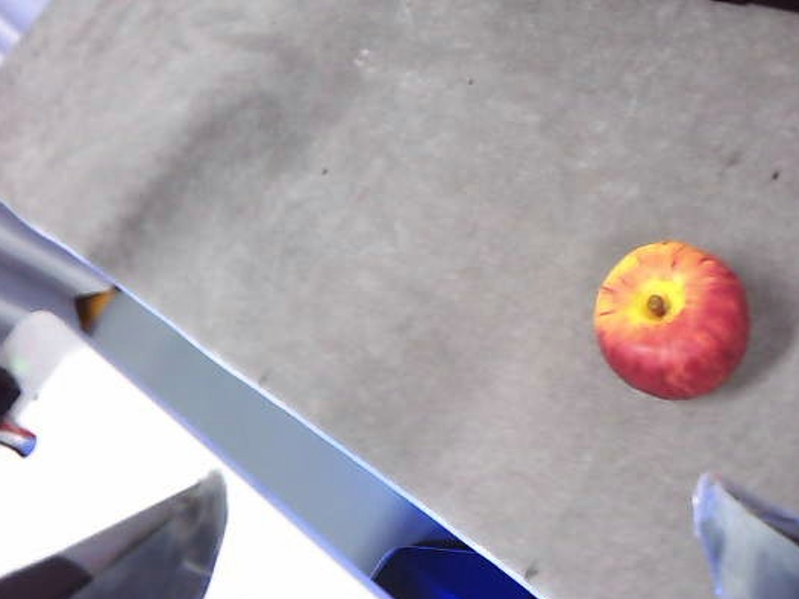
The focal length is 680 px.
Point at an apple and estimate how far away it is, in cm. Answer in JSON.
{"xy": [670, 319], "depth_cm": 30.3}
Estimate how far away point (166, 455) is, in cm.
45.8
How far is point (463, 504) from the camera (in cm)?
37.3
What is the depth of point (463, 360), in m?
0.403
